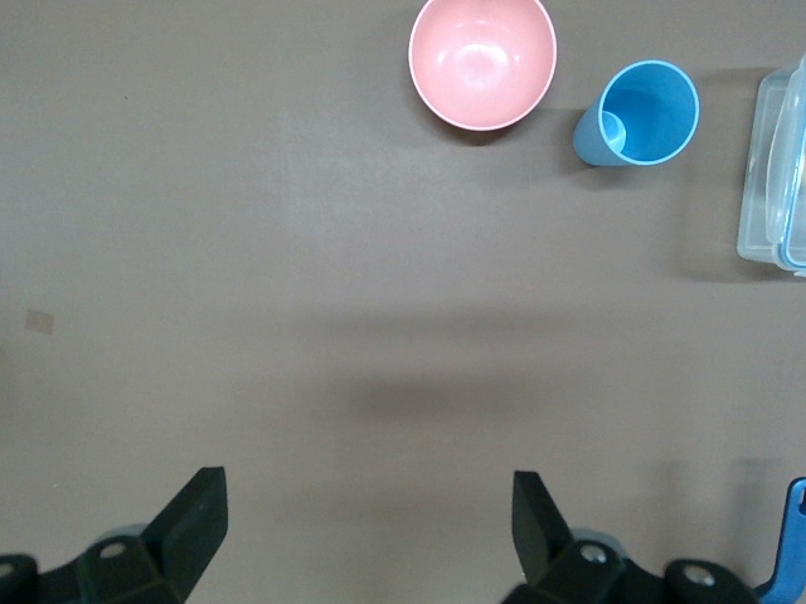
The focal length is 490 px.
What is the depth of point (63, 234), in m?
0.521
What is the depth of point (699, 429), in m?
0.547
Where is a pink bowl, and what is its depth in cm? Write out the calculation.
Position in the image: (482, 55)
Edges: (409, 65), (554, 65)
Size in the image = 554 - 409 = 145 px
Actual size: about 13.3 cm
Distance = focal length * actual size / size in the image = 490 * 13.3 / 145 = 44.9 cm
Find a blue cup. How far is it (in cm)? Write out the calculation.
Position in the image: (642, 120)
Edges: (635, 63), (635, 164)
Size in the image = 164 - 63 = 101 px
Actual size: about 9.1 cm
Distance = focal length * actual size / size in the image = 490 * 9.1 / 101 = 44.1 cm
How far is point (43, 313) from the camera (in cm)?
53.3
